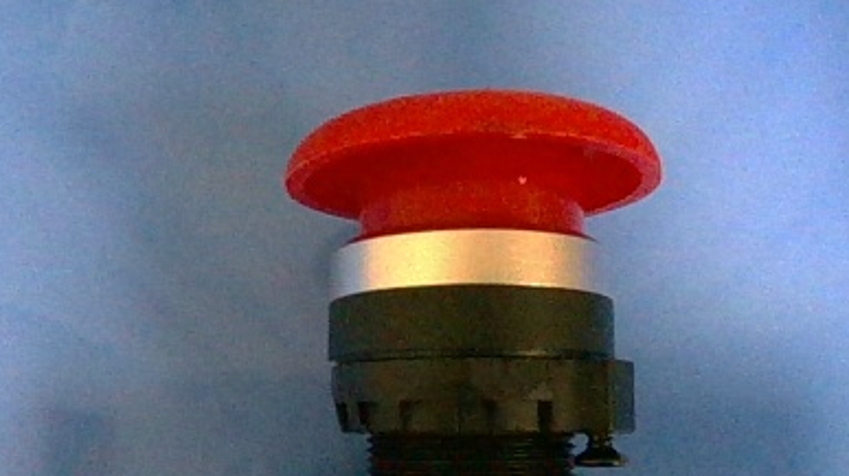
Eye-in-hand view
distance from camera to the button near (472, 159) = 8.2 cm.
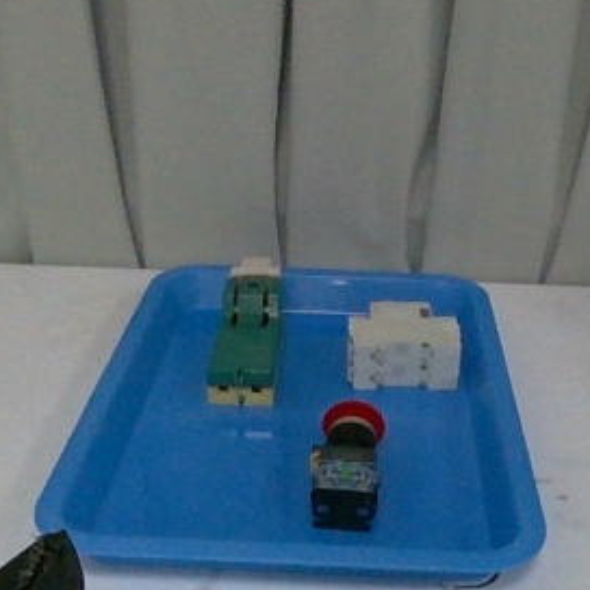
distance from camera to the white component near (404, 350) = 59.3 cm.
